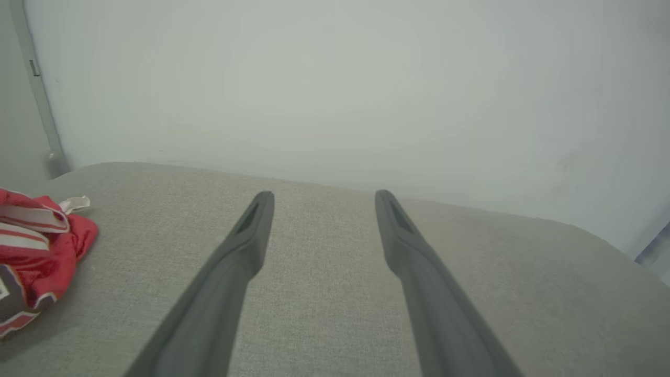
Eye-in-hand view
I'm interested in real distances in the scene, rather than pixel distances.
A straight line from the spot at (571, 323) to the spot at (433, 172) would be 0.455 meters long.
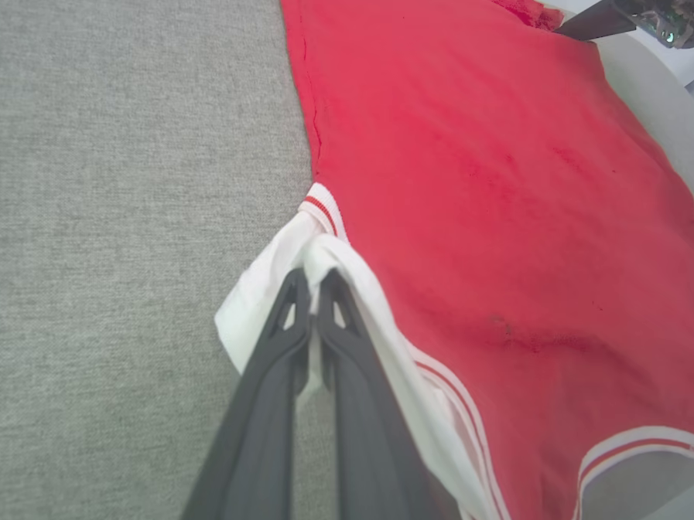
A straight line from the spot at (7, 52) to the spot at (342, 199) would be 0.169 meters long.
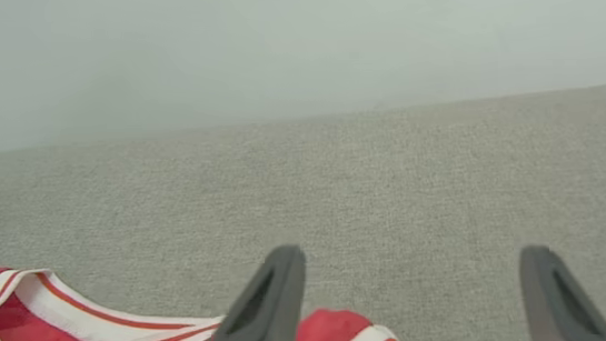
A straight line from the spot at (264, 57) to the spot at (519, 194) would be 0.376 meters long.
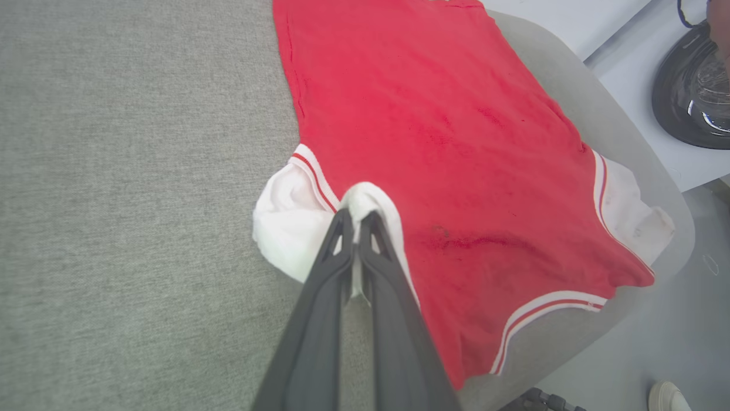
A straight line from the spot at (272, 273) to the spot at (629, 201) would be 0.365 meters long.
